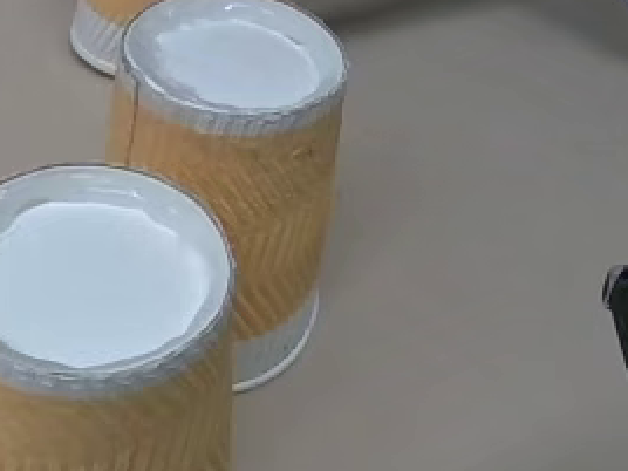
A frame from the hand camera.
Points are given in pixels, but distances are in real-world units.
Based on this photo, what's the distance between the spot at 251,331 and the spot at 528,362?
0.081 m
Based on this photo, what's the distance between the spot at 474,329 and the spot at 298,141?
0.090 m
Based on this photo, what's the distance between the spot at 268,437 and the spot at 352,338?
0.041 m
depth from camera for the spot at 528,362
0.262 m
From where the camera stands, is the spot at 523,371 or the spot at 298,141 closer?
the spot at 298,141
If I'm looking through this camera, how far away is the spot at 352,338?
0.257 m
